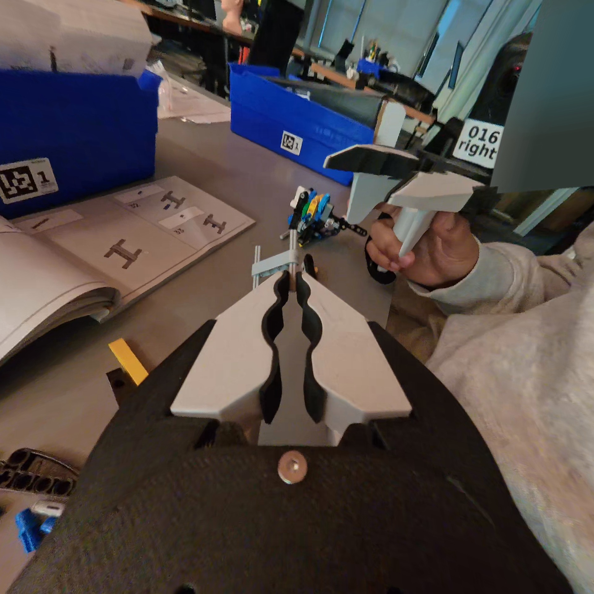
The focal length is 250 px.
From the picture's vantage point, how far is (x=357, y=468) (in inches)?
1.97

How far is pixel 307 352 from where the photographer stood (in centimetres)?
8.6

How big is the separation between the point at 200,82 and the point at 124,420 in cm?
426.2

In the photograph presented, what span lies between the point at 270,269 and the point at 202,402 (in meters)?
0.10

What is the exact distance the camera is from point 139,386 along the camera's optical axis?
7.0 cm

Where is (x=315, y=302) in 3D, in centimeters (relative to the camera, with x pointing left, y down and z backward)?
(-0.8, 0.2, -10.5)

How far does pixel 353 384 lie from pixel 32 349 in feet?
0.63

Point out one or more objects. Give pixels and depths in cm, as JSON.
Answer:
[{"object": "open instruction booklet", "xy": [128, 231], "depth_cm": 23.3}, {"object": "colourful lego assembly", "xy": [310, 213], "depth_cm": 29.2}, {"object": "yellow beam", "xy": [128, 362], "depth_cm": 15.5}]

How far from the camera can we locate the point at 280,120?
0.46 metres

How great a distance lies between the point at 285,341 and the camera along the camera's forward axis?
0.21 m

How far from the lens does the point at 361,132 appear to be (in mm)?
421

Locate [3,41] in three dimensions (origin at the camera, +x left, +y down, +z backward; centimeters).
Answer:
(17.8, -15.5, -15.1)

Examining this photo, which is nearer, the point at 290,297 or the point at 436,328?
the point at 290,297

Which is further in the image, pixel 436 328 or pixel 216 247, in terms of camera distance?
pixel 436 328

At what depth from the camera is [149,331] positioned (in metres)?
0.18

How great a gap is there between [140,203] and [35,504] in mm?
253

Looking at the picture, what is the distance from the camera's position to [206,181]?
34.6cm
